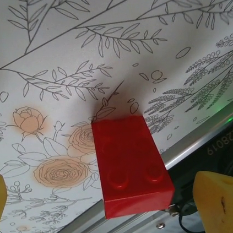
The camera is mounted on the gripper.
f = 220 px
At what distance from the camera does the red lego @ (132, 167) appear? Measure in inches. Maybe 4.0 inches.
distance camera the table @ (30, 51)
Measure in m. Somewhere near 0.095 meters.
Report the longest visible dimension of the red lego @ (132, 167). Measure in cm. It comes to about 5.1 centimeters.
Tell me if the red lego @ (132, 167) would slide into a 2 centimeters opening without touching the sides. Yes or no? No.
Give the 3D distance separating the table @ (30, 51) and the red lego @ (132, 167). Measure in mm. The distance is about 70 millimeters.
